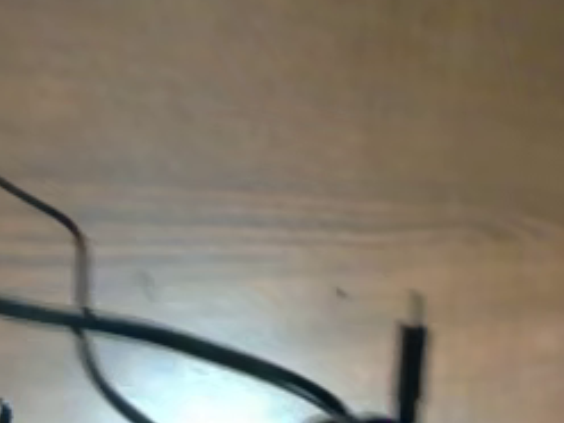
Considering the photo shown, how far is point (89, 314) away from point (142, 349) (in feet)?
0.12

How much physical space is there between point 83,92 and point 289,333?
18.8 centimetres

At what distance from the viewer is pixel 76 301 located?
0.34 metres

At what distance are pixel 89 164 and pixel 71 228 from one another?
0.101 feet

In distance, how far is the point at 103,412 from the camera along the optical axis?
357 mm

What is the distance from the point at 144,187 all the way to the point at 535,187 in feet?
1.14

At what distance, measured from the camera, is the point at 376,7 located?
0.45 m

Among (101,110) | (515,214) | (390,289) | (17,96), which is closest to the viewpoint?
(17,96)

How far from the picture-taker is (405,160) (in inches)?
19.09

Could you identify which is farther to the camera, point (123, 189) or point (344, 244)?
point (344, 244)

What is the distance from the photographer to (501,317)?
57.9 cm

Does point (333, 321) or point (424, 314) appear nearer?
point (333, 321)

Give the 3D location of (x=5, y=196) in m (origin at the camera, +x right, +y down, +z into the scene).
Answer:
(-0.121, -0.006, 0.313)

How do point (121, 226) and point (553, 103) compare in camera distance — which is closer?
point (121, 226)

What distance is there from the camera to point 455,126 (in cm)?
51.5

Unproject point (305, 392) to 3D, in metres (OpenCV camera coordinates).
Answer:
(0.013, 0.109, 0.448)

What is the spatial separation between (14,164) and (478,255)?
35.3 cm

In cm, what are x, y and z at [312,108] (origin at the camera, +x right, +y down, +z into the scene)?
(1.6, -5.9, 42.7)

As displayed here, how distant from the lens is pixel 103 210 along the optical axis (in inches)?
13.61

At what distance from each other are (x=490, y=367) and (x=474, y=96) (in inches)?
8.14

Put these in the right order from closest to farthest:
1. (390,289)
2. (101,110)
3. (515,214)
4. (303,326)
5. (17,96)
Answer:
(17,96), (101,110), (303,326), (390,289), (515,214)

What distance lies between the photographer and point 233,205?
39.7 centimetres

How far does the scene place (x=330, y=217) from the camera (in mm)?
447
